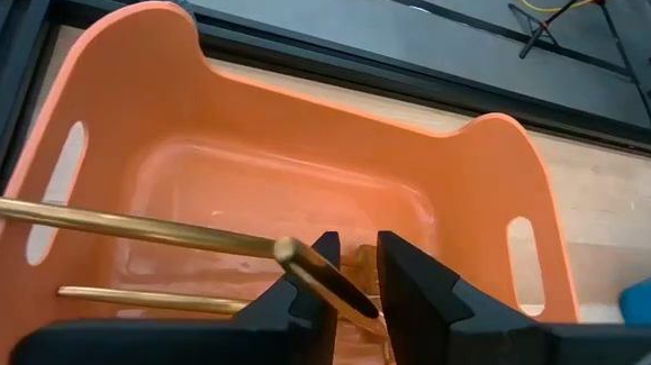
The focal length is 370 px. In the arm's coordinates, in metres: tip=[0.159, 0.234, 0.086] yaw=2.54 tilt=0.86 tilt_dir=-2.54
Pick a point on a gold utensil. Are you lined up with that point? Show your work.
Gold utensil: at (322, 271)
Going straight down, the gripper lands at: (272, 289)
Offset right in the picture ≈ -0.025 m (measured in the arm's xy plane; from this camera angle, the point appears right of the landing spot)
Offset up in the picture ≈ -0.016 m (measured in the arm's xy plane; from this camera angle, the point appears above the landing spot)
Picture right, in the arm's axes = (cos(yaw), sin(yaw)) = (cos(2.54), sin(2.54)) = (-0.824, 0.566)
Picture up, in the arm's axes = (-sin(yaw), cos(yaw)) = (-0.566, -0.824)
Move = offset right · picture right + offset up · picture up = -0.025 · (-0.824, 0.566) + (-0.016) · (-0.566, -0.824) = (0.030, -0.001) m
Target = tip + move = (0.159, 0.234) + (0.030, -0.001) = (0.189, 0.233) m
Length of the move = √(0.030² + (-0.001)²) = 0.030 m
Lined up (within 0.02 m)? 0.030 ≥ 0.02, so no
